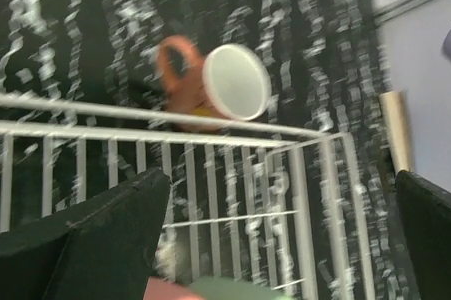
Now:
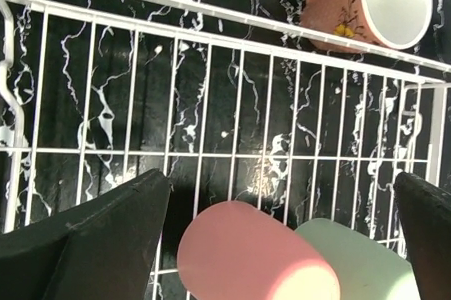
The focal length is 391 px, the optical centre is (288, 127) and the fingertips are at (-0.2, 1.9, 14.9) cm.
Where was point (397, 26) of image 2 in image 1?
[242, 103]
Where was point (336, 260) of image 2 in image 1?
out of view
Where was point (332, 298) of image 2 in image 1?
out of view
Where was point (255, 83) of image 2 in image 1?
[129, 168]
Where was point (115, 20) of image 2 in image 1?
out of view
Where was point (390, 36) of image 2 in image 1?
[238, 111]
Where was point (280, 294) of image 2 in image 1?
out of view
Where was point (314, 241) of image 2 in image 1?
[199, 292]
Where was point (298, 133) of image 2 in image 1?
[176, 207]
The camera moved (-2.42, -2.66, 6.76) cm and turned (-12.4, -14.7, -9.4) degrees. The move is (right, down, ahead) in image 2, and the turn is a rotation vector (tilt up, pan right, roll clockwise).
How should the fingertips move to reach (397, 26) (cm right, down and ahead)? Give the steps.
In image 1: (242, 103)
Lens distortion: small
Corrected for the turn = (242, 103) rotated by (12.4, 14.7, 9.4) degrees = (355, 16)
Shift in x = 355 - 397 = -42 px
Pixels from centre = 355 - 288 = 67 px
Depth = (focal length × move right - pixels from centre × move ahead) / shift = (391 × (-2.42) - 67 × 6.76) / (-42) = (-946.22 - 452.92) / (-42) = -1399.14 / (-42) = 33.3 cm
Right of the camera = (x - centre x) × depth / focal length = (397 - 288) × 33.3 / 391 = 9.3 cm
Down from the camera = (y - centre y) × depth / focal length = (26 - 127) × 33.3 / 391 = -8.6 cm
From the fingertips = (right, down, depth) - fingertips = (9.3, -8.6, 33.3) - (-0.2, 1.9, 14.9) = (9.5, -10.5, 18.4) cm
Would closing now pinch that exact spot? no
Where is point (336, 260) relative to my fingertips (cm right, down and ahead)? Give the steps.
In image 1: out of view, so can't triangulate
Depth by eye ≈ 28.5 cm
Right of the camera = (x - centre x) × depth / focal length = (336 - 288) × 28.5 / 391 = 3.5 cm
Down from the camera = (y - centre y) × depth / focal length = (260 - 127) × 28.5 / 391 = 9.7 cm
From the fingertips = (right, down, depth) - fingertips = (3.5, 9.7, 28.5) - (-0.2, 1.9, 14.9) = (3.7, 7.8, 13.6) cm
Would closing now pinch that exact spot? no
